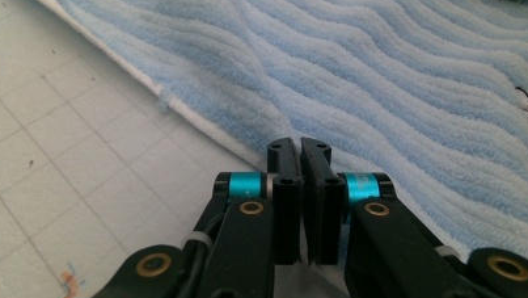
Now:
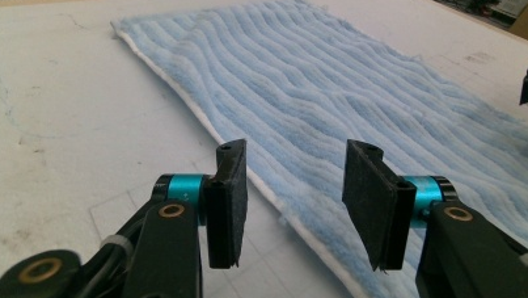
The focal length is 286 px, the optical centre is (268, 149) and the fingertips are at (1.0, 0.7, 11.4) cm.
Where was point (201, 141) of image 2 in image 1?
[54, 48]
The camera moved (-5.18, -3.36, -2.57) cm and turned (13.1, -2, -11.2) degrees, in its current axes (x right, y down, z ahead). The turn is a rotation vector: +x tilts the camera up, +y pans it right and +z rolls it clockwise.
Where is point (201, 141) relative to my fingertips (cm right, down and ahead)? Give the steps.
Same point in image 1: (54, 48)
Lens distortion: small
Without the rotation = (54, 48) rotated by (-13.1, 2, 11.2) degrees = (98, 84)
Parallax in x = 98 - 201 = -103 px
Pixels from centre = 98 - 268 = -170 px
Depth = (focal length * move right - pixels from centre * move ahead) / parallax = (286 * (-5.18) - (-170) * (-2.57)) / (-103) = (-1481.48 - 436.9) / (-103) = -1918.38 / (-103) = 18.6 cm
Right of the camera = (x - centre x) * depth / focal length = (201 - 268) * 18.6 / 286 = -4.4 cm
Down from the camera = (y - centre y) * depth / focal length = (141 - 149) * 18.6 / 286 = -0.5 cm
Offset = (right, down, depth) - fingertips = (-4.4, -0.5, 18.6) - (1.0, 0.7, 11.4) = (-5.4, -1.2, 7.2) cm
Between the fingers? no
